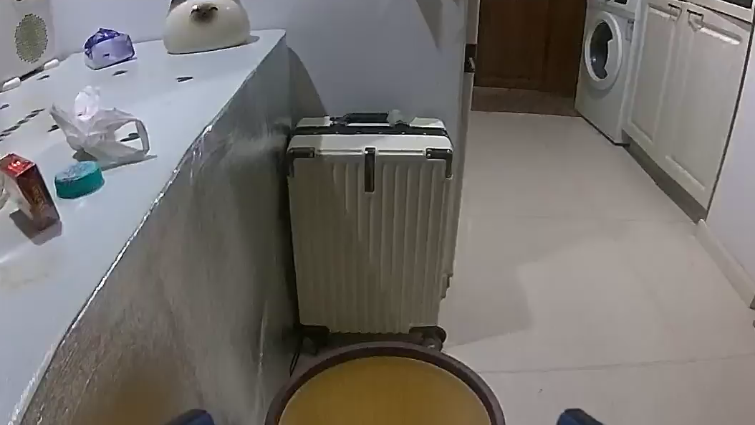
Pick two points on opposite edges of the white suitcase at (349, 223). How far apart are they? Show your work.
True size ~ 33.5 cm
Opposite edges: (292, 225), (448, 222)
Size in pixels = sqrt((448 - 292)**2 + (225 - 222)**2) = 156 px
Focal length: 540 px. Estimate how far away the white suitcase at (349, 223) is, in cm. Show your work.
Depth = focal length * true size / size in pixels = 540 * 33.5 / 156 = 116.0 cm
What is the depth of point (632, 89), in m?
2.317
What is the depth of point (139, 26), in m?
1.052
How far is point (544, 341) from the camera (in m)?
1.374
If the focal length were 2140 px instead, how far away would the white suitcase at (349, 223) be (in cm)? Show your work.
Depth = focal length * true size / size in pixels = 2140 * 33.5 / 156 = 459.6 cm
